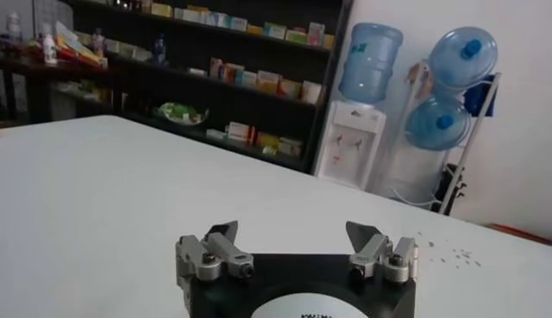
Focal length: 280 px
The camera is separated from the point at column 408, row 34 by 164.3 centimeters.
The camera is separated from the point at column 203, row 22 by 175.7 centimeters.
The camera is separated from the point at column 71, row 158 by 52.2 centimeters.
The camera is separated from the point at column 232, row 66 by 194.3 centimeters.
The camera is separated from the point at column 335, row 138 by 155.8 centimeters.
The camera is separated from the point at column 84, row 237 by 33.8 centimeters.
